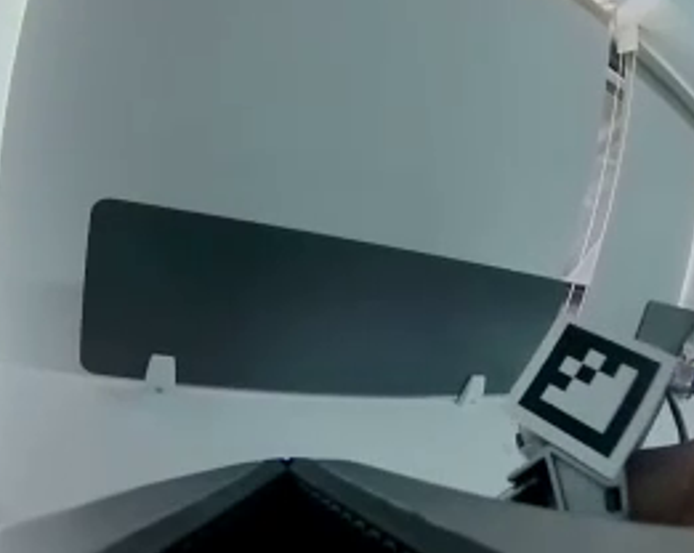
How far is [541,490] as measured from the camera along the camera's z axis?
0.629 feet

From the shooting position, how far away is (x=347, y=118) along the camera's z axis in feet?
2.33

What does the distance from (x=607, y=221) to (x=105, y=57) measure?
1324 millimetres

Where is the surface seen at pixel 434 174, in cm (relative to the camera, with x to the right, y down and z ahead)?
(18.2, -21.0, 81.2)

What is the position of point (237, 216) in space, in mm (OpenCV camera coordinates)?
(-189, -105, 675)

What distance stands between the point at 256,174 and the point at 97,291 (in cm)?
33.7

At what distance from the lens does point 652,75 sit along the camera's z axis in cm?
111.0

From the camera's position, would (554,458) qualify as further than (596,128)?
No

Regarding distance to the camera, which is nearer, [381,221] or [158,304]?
[158,304]

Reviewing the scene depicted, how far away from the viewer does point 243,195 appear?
67.0 cm

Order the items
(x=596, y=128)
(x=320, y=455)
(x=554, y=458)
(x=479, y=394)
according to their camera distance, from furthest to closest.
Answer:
(x=596, y=128) → (x=479, y=394) → (x=320, y=455) → (x=554, y=458)

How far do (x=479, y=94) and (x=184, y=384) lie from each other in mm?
803

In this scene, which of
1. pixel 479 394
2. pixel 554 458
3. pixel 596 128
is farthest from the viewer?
pixel 596 128

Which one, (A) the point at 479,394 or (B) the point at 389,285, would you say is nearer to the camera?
(B) the point at 389,285

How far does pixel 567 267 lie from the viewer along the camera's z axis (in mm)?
1157

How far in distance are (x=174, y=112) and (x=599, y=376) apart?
0.66m

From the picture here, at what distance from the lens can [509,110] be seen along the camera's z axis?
85.3 cm

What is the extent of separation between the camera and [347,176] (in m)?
0.74

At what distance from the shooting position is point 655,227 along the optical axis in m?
1.25

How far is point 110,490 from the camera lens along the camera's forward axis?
1.072 feet

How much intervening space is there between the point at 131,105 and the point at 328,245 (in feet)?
1.29

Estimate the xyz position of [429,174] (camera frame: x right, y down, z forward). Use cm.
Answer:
(17.0, -20.9, 80.7)

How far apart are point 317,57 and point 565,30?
681 mm
